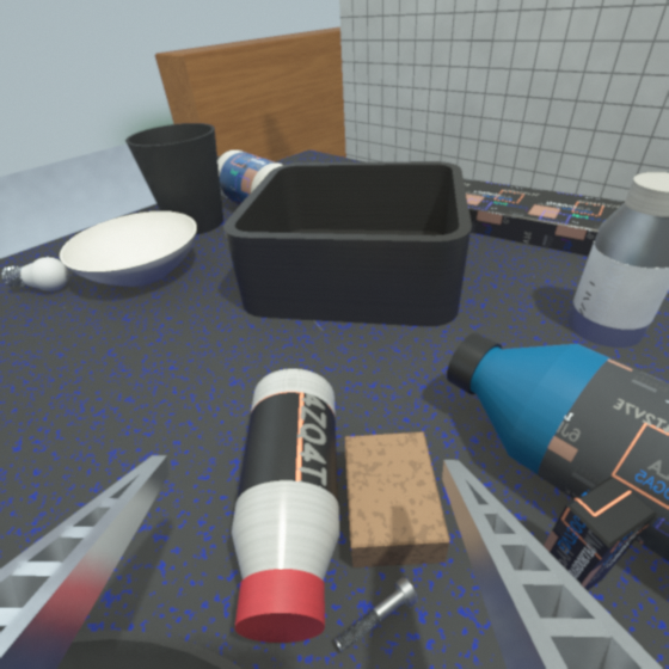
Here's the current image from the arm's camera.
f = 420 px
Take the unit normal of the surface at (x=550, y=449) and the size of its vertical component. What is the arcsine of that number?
14°

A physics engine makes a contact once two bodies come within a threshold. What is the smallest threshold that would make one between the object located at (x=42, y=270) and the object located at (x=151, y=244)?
11 mm

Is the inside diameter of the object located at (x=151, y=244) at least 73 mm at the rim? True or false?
true

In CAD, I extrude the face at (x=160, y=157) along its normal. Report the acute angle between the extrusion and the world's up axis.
82°

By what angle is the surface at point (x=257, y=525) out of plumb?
58°

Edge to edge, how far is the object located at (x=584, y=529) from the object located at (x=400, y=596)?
47 mm

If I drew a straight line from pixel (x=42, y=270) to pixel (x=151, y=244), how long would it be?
92 mm

